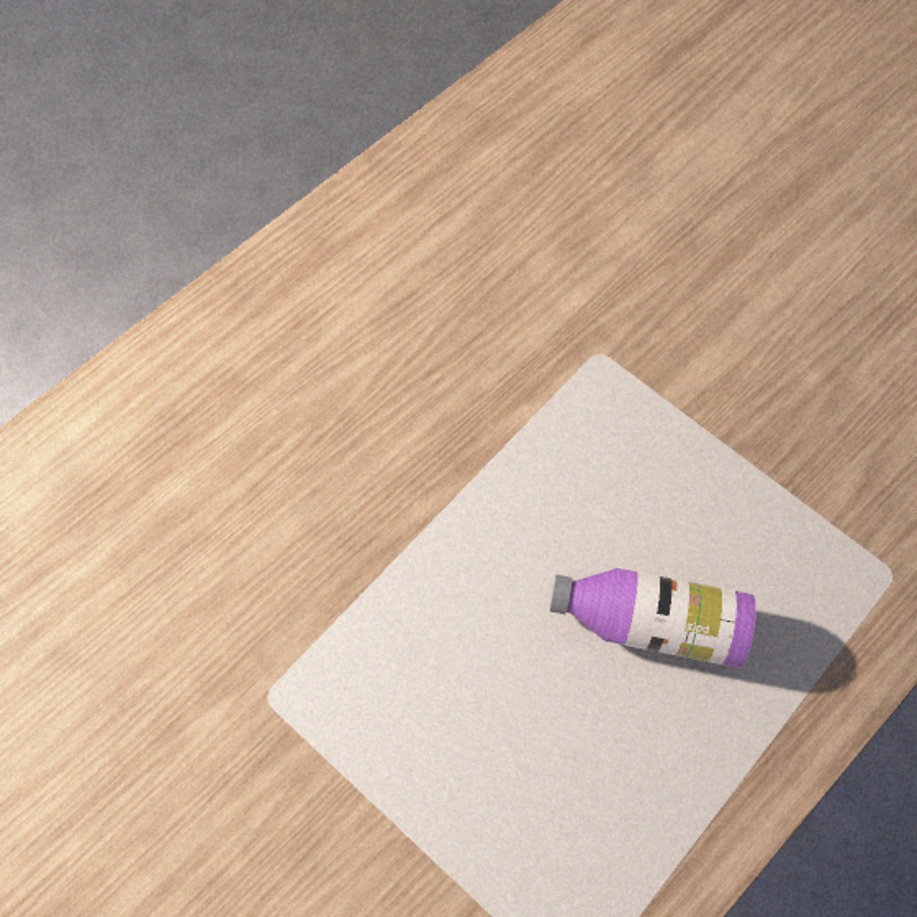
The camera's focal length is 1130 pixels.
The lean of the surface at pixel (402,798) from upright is 90 degrees.
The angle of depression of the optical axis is 65 degrees.
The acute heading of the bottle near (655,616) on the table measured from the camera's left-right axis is 11 degrees.
